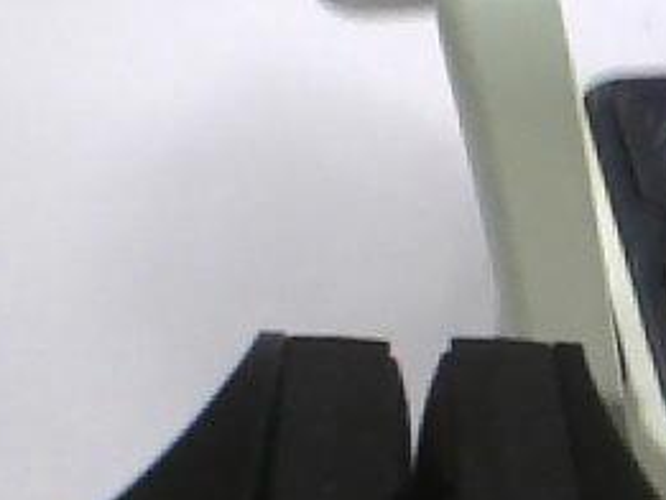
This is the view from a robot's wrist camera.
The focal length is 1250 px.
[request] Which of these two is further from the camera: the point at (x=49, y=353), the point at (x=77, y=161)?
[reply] The point at (x=77, y=161).
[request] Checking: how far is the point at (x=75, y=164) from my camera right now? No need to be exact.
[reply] 26 inches.
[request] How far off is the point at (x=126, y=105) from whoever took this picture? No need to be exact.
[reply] 28 inches.
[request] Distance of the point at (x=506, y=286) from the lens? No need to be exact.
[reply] 14 inches.
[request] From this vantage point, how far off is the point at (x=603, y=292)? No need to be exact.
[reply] 14 inches.
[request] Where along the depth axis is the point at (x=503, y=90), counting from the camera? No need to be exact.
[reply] 12 inches.
